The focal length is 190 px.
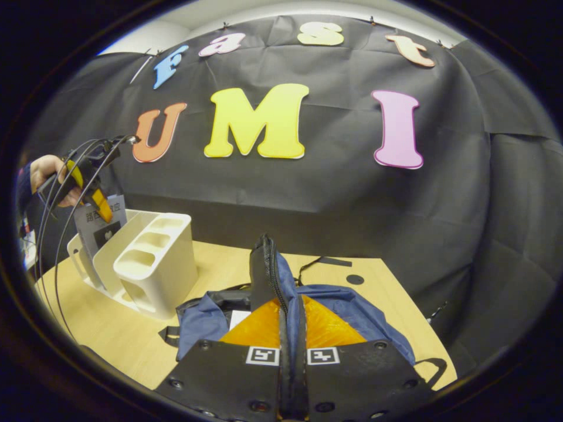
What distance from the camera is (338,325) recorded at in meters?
0.087

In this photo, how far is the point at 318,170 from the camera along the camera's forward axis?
0.576 m

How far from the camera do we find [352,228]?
613mm

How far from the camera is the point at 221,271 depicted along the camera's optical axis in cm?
54.9

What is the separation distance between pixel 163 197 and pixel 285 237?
0.553 meters

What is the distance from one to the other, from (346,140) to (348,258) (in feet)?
1.541

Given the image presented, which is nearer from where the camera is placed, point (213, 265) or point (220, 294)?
point (220, 294)

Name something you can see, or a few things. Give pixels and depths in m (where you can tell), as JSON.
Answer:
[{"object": "wooden table", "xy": [111, 327]}, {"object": "bookshelf", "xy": [152, 263]}, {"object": "book", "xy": [100, 225]}, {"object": "blue schoolbag", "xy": [355, 310], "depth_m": 0.333}]

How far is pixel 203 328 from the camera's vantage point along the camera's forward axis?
0.947 feet

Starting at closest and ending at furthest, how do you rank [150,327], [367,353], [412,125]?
[367,353], [150,327], [412,125]

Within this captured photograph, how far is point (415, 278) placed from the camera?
0.578 metres

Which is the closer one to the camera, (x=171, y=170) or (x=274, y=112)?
(x=274, y=112)

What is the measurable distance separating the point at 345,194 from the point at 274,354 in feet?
1.858

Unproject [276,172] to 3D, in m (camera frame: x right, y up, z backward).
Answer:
(-0.016, 0.144, -0.613)

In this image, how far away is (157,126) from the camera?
67.0cm

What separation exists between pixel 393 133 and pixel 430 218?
342 mm

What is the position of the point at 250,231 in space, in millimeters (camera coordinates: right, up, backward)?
(-112, -80, -680)

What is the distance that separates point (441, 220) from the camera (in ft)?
1.650
